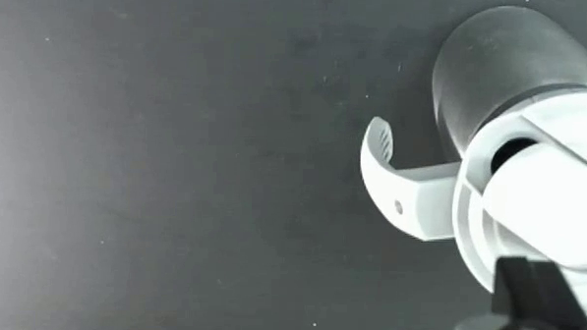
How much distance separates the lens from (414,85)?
48.2cm

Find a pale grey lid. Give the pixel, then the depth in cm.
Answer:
(585,193), 23.8 cm

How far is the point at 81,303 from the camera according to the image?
0.58m

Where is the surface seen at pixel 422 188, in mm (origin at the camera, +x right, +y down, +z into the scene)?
(48, 9, 267)

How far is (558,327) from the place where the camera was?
128 mm

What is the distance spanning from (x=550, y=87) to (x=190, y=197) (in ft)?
1.06

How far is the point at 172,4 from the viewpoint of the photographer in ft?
1.62

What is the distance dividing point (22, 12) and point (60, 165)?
4.13 inches

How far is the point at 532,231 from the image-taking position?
9.55 inches

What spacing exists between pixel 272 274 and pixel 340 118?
132mm

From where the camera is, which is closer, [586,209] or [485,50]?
[586,209]

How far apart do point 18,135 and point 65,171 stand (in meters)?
0.04

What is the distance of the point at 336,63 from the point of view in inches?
19.14

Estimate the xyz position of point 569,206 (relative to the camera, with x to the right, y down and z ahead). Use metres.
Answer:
(0.095, 0.014, 0.239)

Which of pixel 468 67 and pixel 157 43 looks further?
pixel 157 43

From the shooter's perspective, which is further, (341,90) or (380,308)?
(380,308)

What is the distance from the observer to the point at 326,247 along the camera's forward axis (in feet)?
1.74

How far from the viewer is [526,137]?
0.24m
